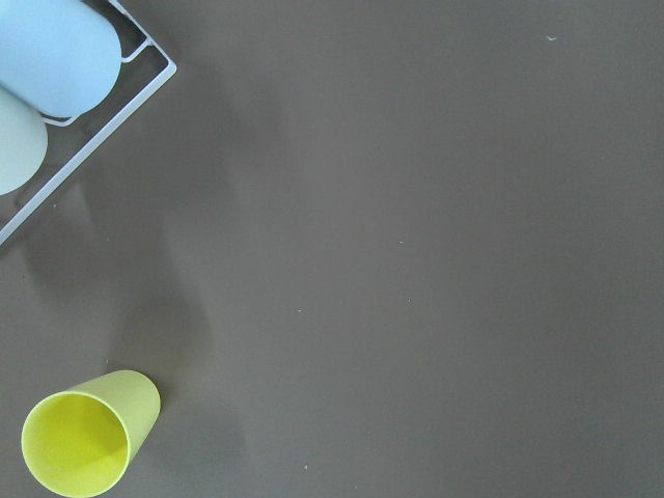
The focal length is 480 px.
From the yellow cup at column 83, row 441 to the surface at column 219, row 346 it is 121 mm.
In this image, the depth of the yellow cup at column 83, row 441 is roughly 364 mm.
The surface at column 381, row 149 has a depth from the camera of 382 mm.
